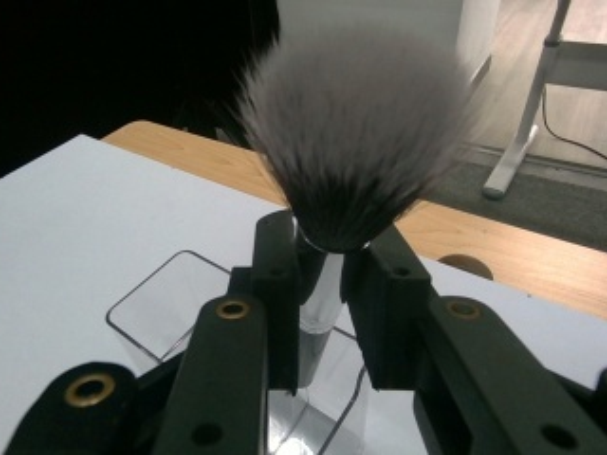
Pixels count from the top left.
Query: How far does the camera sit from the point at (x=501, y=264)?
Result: 0.377 m
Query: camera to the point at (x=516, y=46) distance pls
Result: 2.397 m
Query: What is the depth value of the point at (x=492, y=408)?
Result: 0.051 m
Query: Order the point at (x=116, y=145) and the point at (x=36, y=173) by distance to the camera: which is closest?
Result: The point at (x=36, y=173)
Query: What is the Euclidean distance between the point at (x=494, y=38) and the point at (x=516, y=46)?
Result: 0.132 m
